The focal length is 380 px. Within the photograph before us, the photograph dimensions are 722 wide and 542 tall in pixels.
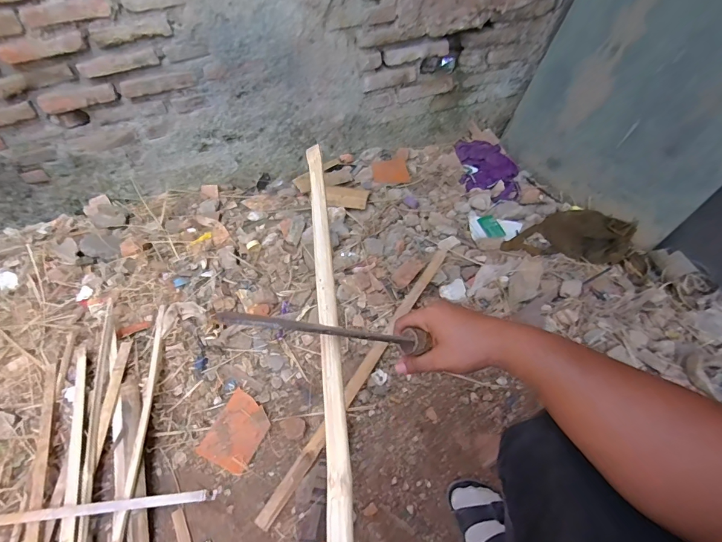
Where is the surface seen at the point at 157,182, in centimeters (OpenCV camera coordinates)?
(-71.2, -31.1, 134.0)

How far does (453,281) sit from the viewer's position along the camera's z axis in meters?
1.085

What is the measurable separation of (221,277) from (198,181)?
19.57 inches

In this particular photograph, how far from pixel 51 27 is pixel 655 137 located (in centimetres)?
166.5

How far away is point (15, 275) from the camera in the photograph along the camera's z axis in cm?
113.7

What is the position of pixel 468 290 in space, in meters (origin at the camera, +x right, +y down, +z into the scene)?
(0.300, 0.055, 1.064)

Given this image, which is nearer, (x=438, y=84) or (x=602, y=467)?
(x=602, y=467)

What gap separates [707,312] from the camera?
91.1cm

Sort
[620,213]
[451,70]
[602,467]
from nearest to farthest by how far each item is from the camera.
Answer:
1. [602,467]
2. [620,213]
3. [451,70]

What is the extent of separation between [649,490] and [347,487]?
0.250 m

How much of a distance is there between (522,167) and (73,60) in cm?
147.9

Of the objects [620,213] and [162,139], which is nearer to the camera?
[620,213]

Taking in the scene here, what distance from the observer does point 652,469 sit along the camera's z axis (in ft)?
1.028

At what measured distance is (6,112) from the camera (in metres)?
1.137

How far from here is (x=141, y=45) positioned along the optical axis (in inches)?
43.39

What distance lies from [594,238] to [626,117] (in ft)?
1.168

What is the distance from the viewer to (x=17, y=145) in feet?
3.901

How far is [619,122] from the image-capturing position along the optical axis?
1.102 metres

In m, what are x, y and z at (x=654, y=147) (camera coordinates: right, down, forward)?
(0.807, -0.338, 1.047)

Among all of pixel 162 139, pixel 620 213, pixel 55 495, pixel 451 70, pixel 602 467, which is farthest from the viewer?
pixel 451 70

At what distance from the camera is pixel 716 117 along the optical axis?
1002 millimetres

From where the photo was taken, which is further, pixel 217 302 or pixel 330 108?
pixel 330 108

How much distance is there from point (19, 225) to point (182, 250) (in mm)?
642
